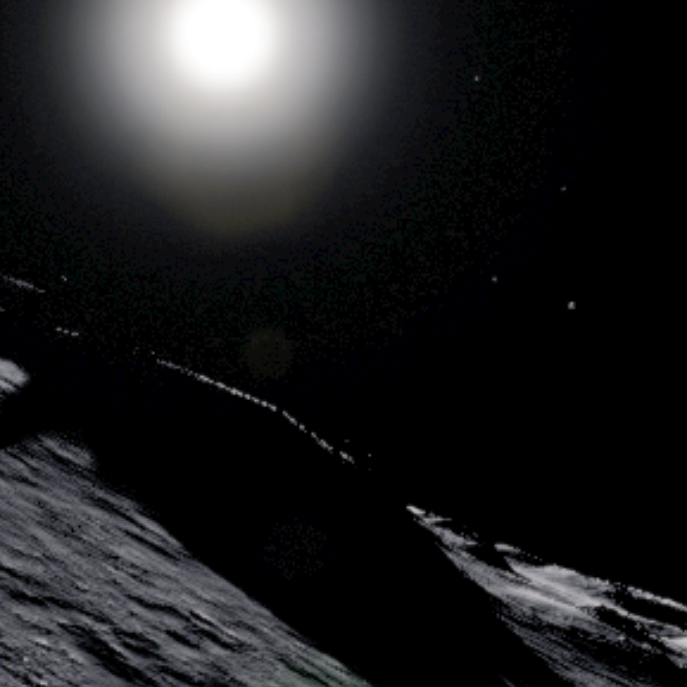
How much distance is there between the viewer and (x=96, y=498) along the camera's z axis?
1479 cm

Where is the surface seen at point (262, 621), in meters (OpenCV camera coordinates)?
(-1.45, 4.94, 12.71)

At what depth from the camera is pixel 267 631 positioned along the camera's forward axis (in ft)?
40.4

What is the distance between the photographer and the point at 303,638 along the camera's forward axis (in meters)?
13.1

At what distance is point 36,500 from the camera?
1228cm

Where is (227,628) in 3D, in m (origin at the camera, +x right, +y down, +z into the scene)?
(-1.84, 4.50, 11.23)

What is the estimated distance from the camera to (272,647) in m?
11.6

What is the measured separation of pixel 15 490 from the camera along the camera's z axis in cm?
1213

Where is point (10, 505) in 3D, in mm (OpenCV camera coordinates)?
(-5235, 2586, 11243)

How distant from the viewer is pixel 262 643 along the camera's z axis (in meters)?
11.5

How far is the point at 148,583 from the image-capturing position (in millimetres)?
11248

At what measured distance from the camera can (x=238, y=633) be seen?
37.2 ft
